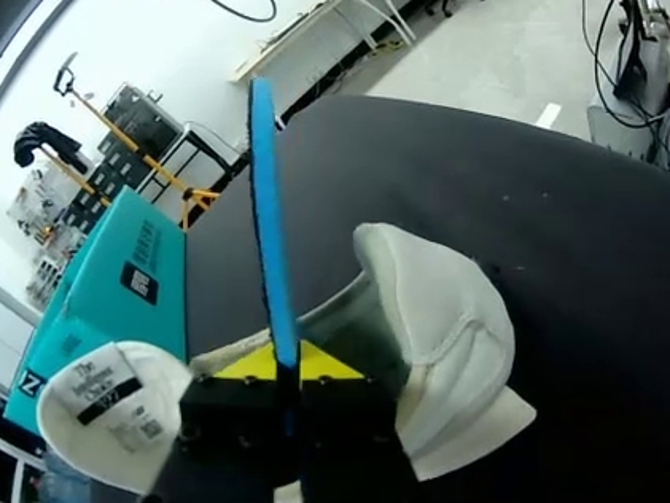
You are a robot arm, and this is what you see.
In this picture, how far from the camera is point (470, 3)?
226.4 cm.
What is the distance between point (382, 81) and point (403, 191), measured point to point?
245.9 cm.
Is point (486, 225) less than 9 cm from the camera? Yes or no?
No.
